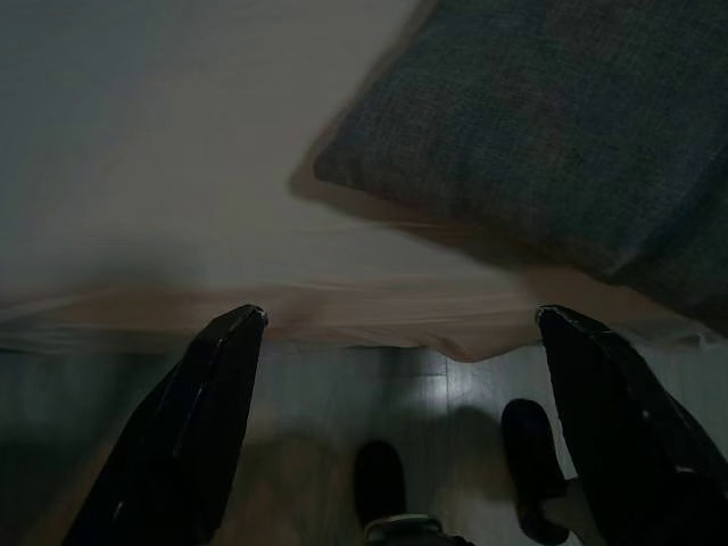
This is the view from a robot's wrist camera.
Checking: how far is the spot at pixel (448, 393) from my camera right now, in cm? 85.6
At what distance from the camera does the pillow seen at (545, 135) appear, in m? 0.172
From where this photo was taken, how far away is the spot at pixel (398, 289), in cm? 26.3
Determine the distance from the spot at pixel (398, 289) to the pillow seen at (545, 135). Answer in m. 0.120
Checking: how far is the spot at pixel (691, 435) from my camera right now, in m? 0.067
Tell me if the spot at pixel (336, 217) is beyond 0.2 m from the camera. Yes.
